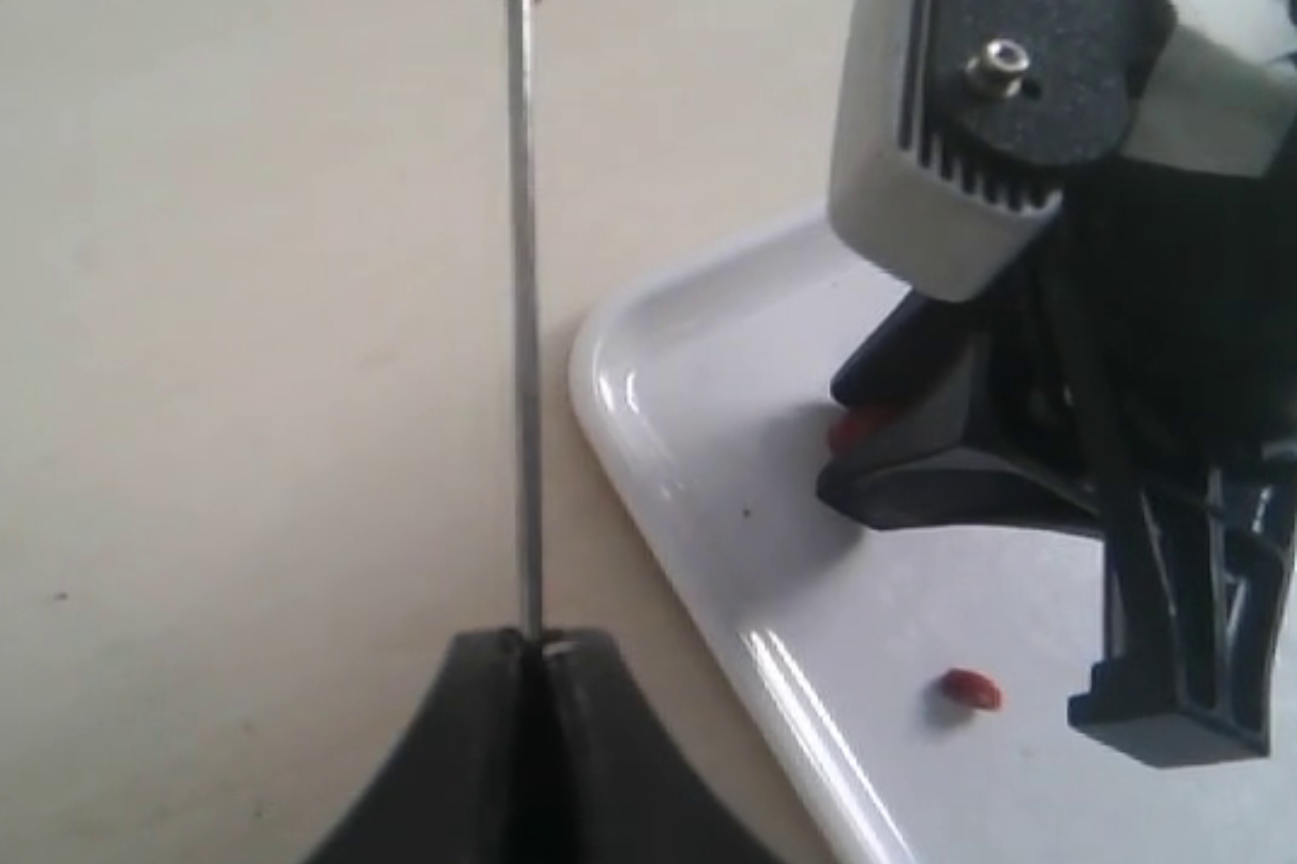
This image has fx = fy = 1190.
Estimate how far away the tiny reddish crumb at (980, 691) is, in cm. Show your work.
True size: about 1.4 cm
Opposite edges: (940, 681), (1003, 697)
Apparent size = sqrt((1003 - 940)^2 + (697 - 681)^2) = 65 px
Distance = focal length * true size / apparent size = 1190 * 1.4 / 65 = 25.6 cm
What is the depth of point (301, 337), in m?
0.290
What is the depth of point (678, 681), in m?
0.269
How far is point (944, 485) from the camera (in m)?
0.229
